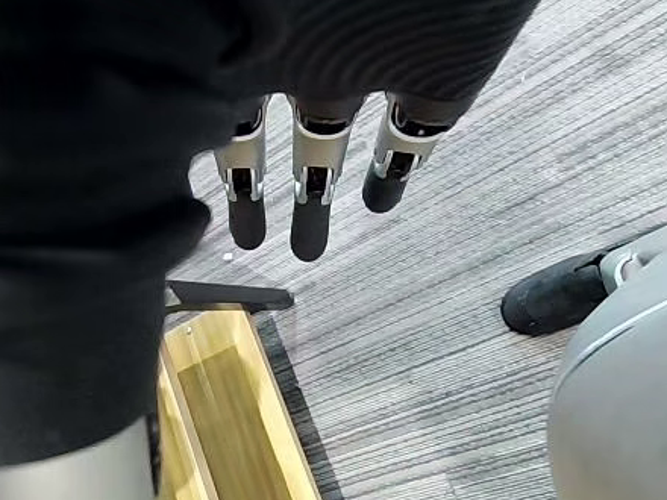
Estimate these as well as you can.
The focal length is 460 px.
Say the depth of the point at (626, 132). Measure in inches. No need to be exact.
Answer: 20 in
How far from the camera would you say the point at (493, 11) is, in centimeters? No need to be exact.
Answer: 7 cm
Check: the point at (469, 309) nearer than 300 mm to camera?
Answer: no
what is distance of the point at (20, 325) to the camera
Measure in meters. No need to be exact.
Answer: 0.05 m
